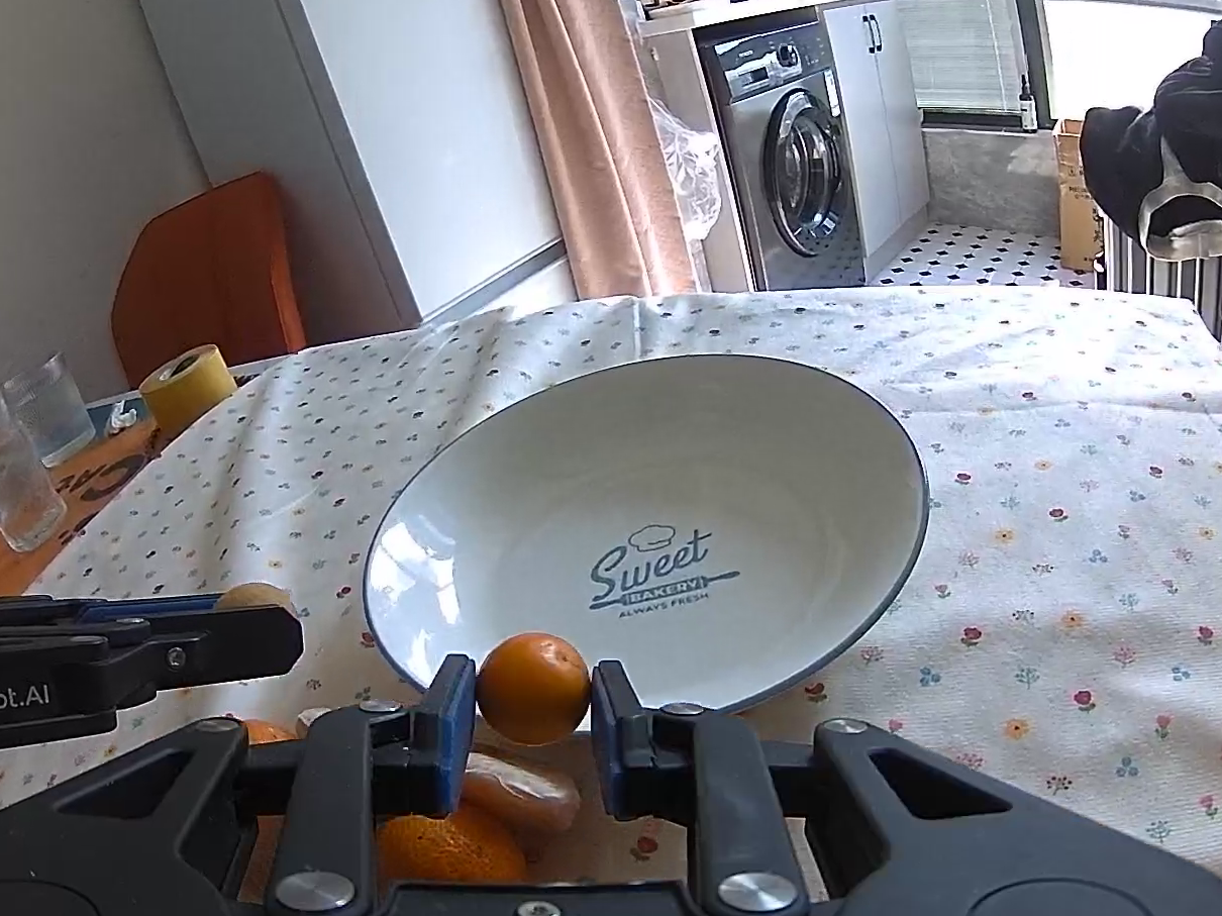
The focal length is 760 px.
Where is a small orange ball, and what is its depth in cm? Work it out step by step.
Location: (535, 676)
Endpoints: (532, 632), (532, 744)
Size in pixels = 744 - 632 = 112 px
Real size ~ 2.1 cm
Depth = focal length * real size / size in pixels = 760 * 2.1 / 112 = 14.2 cm
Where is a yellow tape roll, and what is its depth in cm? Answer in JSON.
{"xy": [188, 384], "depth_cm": 57.5}
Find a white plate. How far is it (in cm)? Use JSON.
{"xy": [709, 521], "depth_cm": 29.5}
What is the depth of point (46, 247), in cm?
111.6
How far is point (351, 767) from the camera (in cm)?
8.0
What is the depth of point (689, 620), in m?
0.26
